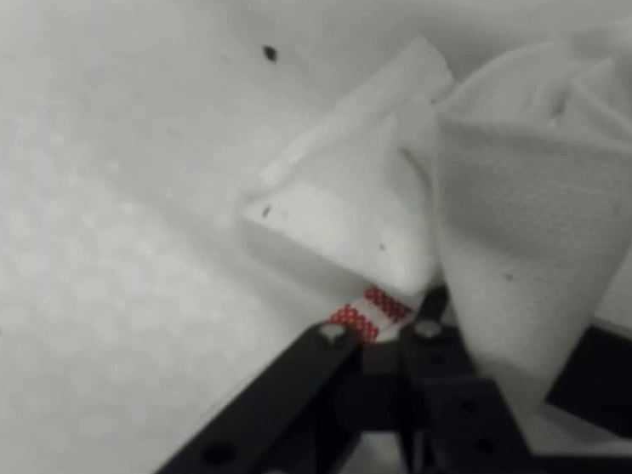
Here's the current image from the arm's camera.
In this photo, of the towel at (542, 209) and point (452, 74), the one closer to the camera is the towel at (542, 209).
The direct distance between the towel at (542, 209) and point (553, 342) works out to 2.8cm.
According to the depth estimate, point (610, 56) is 16.4cm from the camera.
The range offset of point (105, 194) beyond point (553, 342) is 5.2cm.
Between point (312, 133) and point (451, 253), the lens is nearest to point (451, 253).
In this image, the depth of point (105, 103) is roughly 17.9cm.
